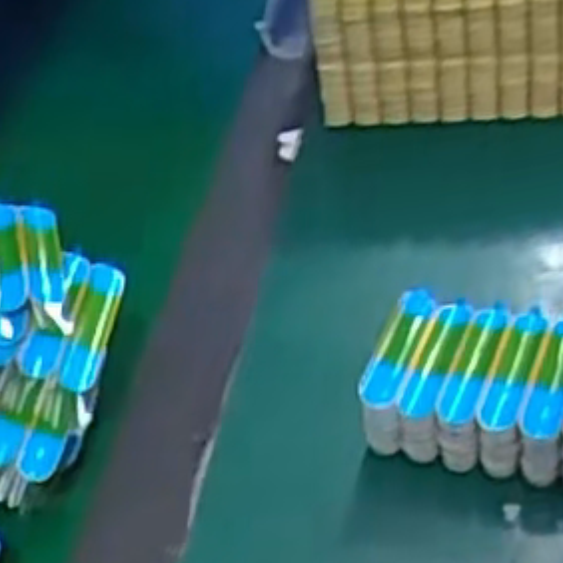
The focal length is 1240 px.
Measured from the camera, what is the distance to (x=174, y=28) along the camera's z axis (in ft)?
3.525

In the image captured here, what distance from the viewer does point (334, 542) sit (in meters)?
0.463

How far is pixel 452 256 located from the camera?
588mm

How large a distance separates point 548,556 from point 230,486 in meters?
0.127

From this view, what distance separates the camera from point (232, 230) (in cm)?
61.3

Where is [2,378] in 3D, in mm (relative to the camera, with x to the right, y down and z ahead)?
(-105, 37, 471)

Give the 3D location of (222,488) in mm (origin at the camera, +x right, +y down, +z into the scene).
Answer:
(-23, 82, 487)

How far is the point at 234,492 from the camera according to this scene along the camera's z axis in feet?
1.593

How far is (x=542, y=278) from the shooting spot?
0.565 meters

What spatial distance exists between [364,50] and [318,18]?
0.103 feet

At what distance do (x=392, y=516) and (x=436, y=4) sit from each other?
0.286 m

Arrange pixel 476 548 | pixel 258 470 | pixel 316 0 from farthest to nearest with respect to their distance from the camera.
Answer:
pixel 316 0 > pixel 258 470 > pixel 476 548

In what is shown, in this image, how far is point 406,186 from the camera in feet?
2.118

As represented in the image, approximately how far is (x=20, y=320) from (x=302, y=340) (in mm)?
130

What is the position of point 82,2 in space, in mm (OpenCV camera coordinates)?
(-164, -230, 1046)

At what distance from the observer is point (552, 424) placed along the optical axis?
44.8 centimetres

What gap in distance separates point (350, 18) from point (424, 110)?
0.220ft

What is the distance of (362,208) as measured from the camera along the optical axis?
62.8 centimetres

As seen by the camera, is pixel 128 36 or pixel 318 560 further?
pixel 128 36

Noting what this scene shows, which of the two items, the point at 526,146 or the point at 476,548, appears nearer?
the point at 476,548

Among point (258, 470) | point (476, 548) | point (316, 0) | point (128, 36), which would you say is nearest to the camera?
point (476, 548)

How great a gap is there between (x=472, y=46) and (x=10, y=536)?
1.120 feet

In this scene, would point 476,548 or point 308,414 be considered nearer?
point 476,548
